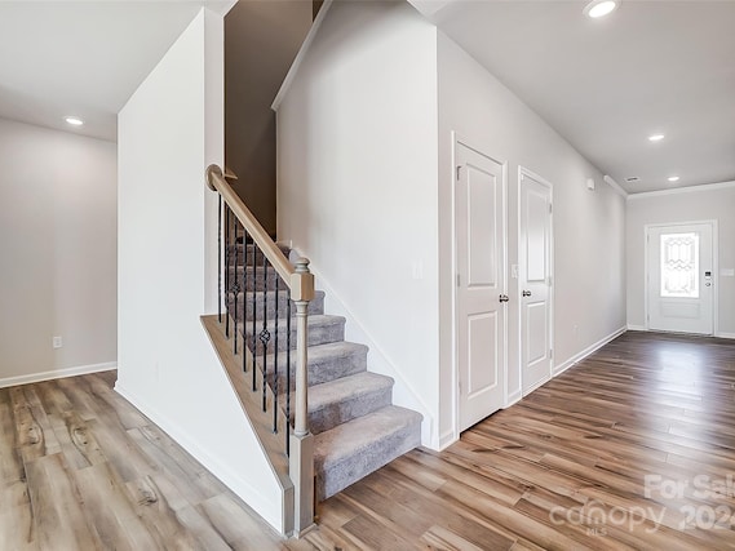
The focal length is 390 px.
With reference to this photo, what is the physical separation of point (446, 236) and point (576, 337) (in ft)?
10.7

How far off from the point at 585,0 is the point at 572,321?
3.47 m

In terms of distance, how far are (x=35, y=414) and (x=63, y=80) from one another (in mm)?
2681

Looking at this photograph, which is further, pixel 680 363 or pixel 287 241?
pixel 680 363

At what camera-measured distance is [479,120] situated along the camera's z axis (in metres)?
2.92

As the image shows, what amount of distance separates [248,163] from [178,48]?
6.05 feet

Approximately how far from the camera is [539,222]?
3.81 meters

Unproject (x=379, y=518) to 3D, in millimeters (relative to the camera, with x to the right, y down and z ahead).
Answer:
(54, 1137, 1806)

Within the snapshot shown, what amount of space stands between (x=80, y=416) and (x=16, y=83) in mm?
2732

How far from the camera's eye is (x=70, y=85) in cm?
314

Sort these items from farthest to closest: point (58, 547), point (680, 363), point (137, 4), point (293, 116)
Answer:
point (680, 363), point (293, 116), point (137, 4), point (58, 547)

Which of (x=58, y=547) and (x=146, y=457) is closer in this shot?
(x=58, y=547)

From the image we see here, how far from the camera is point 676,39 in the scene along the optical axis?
263cm

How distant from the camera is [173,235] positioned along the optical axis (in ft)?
8.68

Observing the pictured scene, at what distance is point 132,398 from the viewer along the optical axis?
10.9 ft

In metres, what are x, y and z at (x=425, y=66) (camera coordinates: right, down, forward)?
(0.38, -1.38, 2.54)

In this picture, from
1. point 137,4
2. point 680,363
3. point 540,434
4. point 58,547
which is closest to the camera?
point 58,547

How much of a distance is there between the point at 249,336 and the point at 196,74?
1702 mm

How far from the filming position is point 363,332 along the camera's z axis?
296 centimetres

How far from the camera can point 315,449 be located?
2.06 meters

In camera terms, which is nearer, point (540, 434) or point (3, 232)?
point (540, 434)

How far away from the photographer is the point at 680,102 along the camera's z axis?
141 inches

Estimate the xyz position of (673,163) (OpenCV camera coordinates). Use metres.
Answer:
(4.39, -1.61, 5.57)
